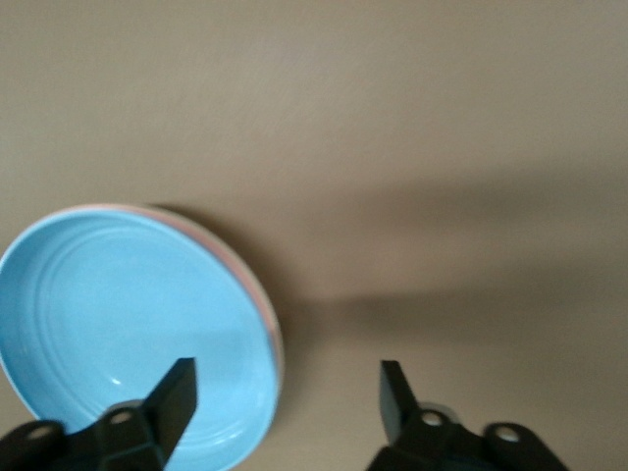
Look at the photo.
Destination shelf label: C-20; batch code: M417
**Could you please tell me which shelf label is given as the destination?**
C-20

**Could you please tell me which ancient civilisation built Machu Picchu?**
The Inca

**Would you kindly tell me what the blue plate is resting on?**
The blue plate is resting on a pinkish plate.

**What's the distance to the surface at (x=60, y=87) from the camera position? Answer in mm.**
246 millimetres.

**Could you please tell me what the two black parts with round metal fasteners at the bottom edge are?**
They are the fingers of the gripper.

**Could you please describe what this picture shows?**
A blue plate is stacked on a pinkish plate on a plain beige-brown surface, with two black gripper fingers at the bottom of the view.

